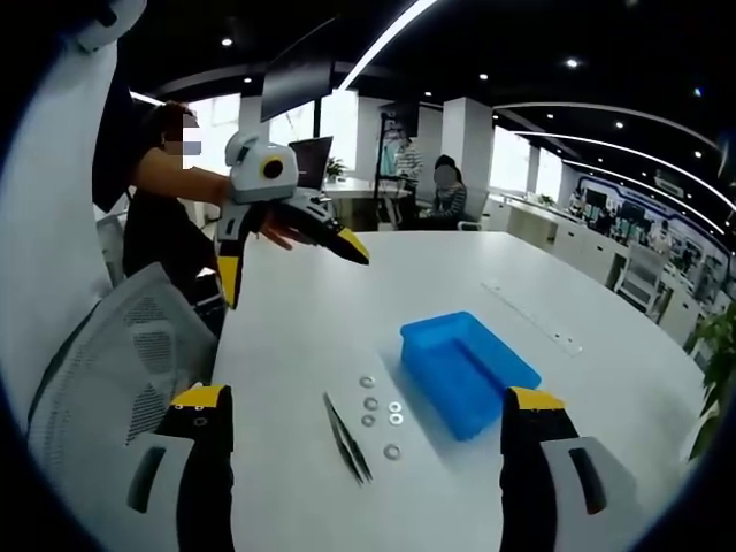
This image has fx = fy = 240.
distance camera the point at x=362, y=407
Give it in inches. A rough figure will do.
10 inches or so.
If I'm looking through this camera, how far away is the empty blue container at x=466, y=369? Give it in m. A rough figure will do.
Roughly 0.31 metres from the viewpoint.
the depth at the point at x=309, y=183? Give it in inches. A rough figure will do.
36 inches or so.
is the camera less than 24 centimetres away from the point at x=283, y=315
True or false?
False.
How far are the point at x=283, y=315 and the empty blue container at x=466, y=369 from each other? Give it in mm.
About 314 millimetres apart.
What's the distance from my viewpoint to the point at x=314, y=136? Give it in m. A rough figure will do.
0.91 metres or so.
